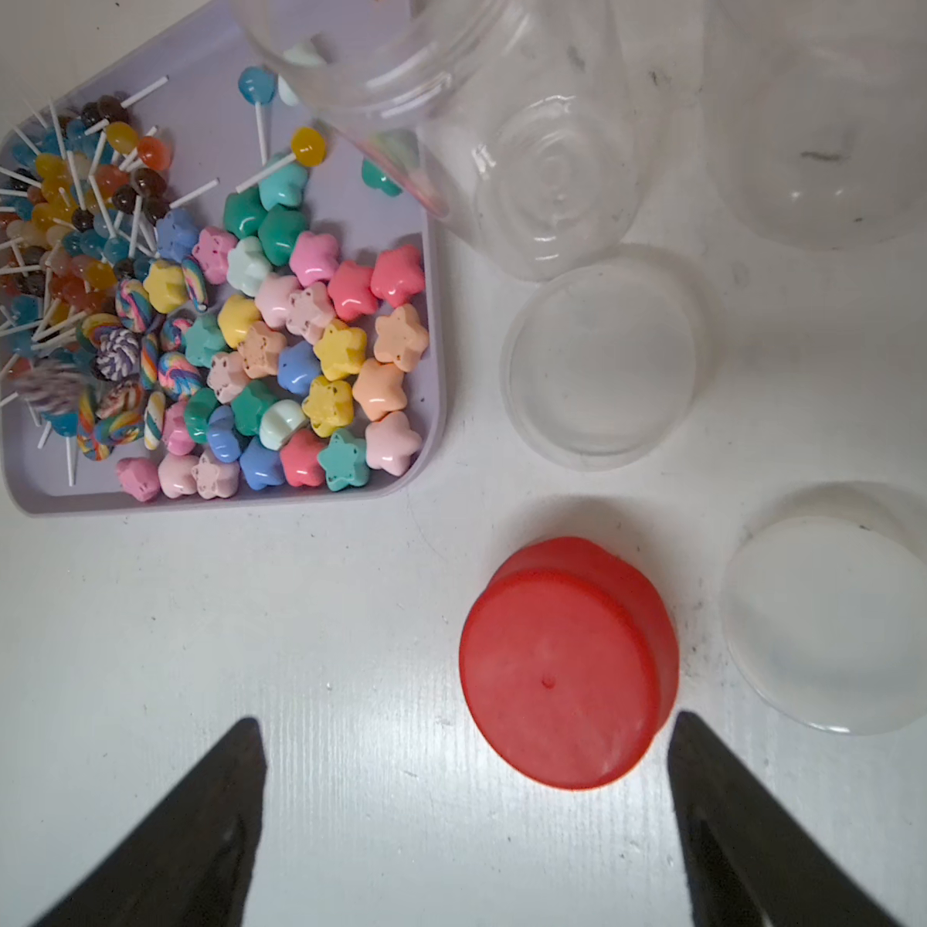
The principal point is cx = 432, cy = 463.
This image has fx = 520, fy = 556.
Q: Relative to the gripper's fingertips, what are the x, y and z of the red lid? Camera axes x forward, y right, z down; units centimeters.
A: [6.5, 3.2, 1.3]
